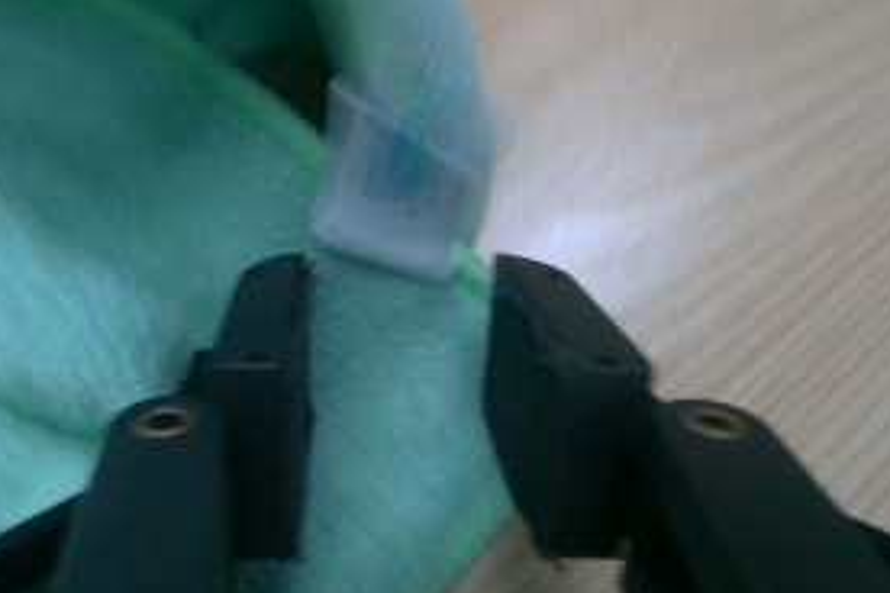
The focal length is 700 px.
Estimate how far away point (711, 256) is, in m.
0.120
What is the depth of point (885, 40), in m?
0.137
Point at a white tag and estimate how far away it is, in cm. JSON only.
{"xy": [398, 194], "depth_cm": 10.4}
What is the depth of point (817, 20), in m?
0.140
